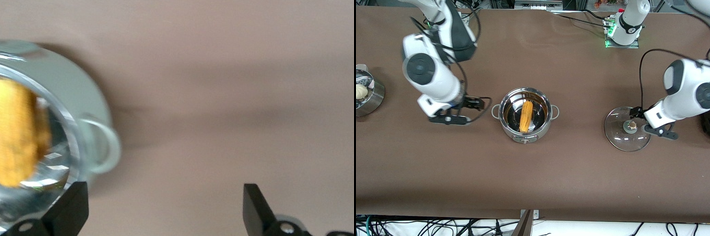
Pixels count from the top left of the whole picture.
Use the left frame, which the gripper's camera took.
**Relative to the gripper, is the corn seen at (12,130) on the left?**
Yes.

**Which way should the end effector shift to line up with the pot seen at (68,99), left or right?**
Left.

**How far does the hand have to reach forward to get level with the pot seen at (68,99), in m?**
0.155 meters.

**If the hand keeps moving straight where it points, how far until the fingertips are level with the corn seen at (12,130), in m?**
0.178 meters.

